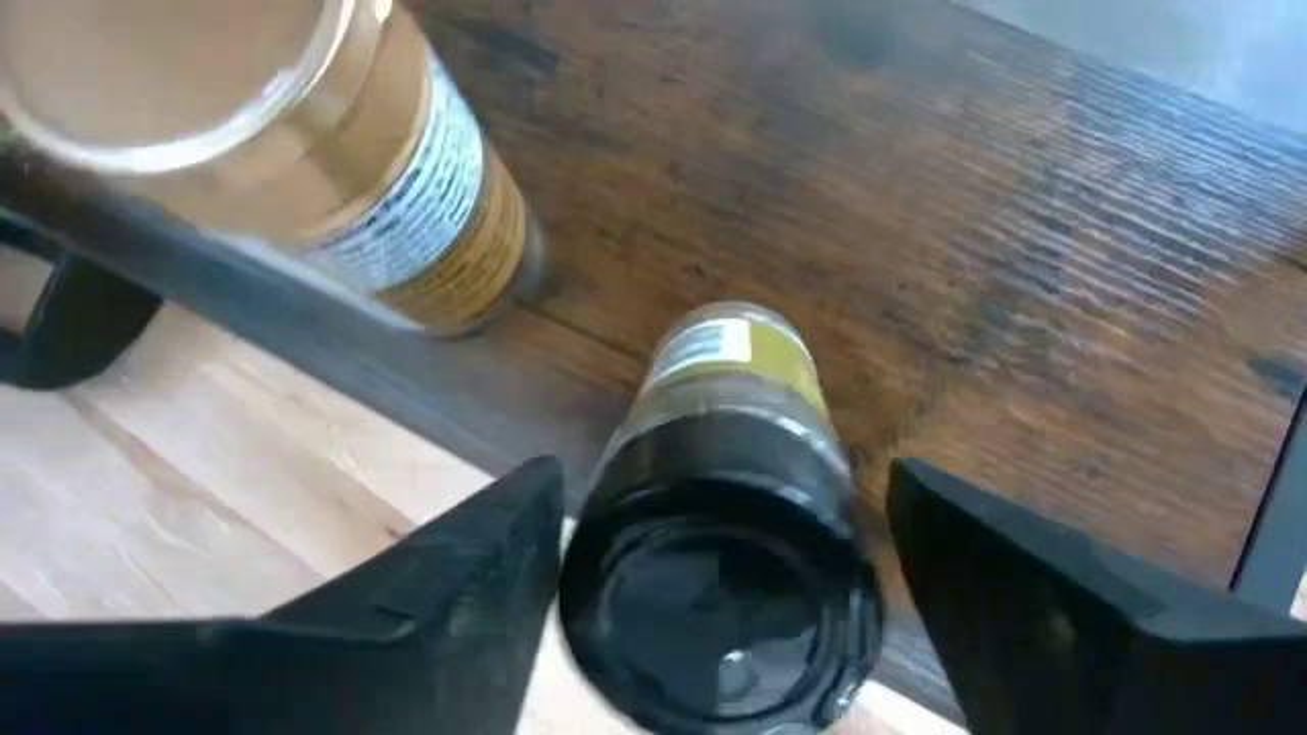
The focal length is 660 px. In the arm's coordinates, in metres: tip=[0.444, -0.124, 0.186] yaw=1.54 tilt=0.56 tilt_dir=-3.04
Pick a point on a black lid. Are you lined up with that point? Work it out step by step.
Black lid: pixel (719, 593)
Going straight down, the gripper lands at: (731, 482)
Gap right in the image ≈ -0.002 m
Gap up in the image ≈ -0.014 m
Image right, in the arm's axes = (cos(yaw), sin(yaw)) = (cos(1.54), sin(1.54)) = (0.031, 1.000)
Image up, in the arm's axes = (-sin(yaw), cos(yaw)) = (-1.000, 0.031)
Move = gap right × image right + gap up × image up = -0.002 × (0.031, 1.000) + (-0.014) × (-1.000, 0.031) = (0.014, -0.002) m
New position = tip + move = (0.444, -0.124) + (0.014, -0.002) = (0.458, -0.126) m
Length of the move = √(0.014² + (-0.002)²) = 0.014 m
Lined up (within 0.02 m)? 0.014 < 0.02, so yes
